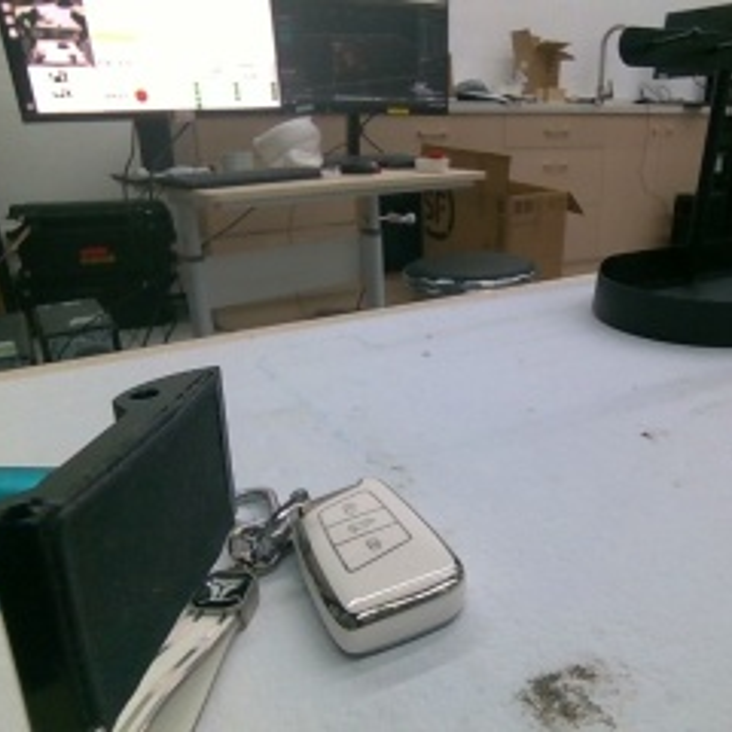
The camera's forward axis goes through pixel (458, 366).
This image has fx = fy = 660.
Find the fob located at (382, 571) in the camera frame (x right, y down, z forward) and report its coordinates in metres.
(-0.021, 0.058, 0.187)

